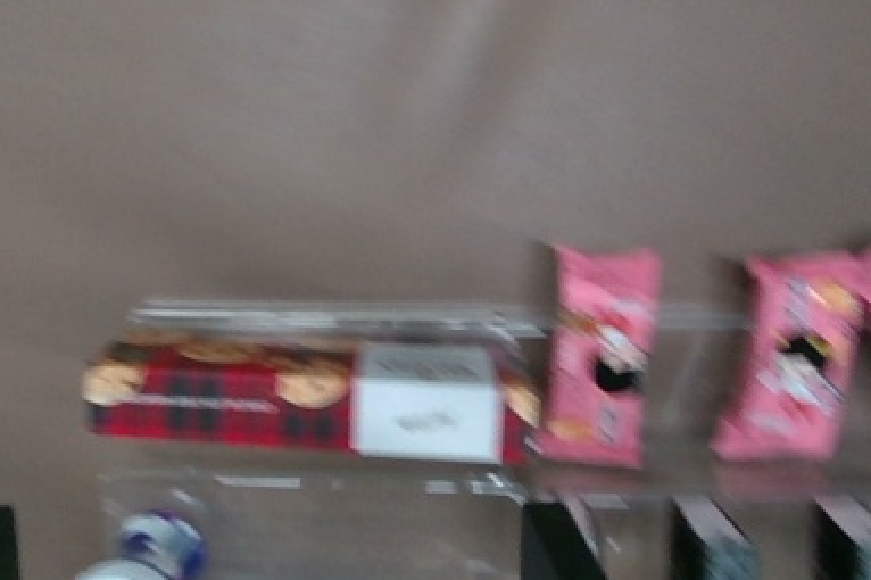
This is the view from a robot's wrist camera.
The straight-line distance between the gripper tips and the cookie box at pixel (303, 394) is 31.0 centimeters.
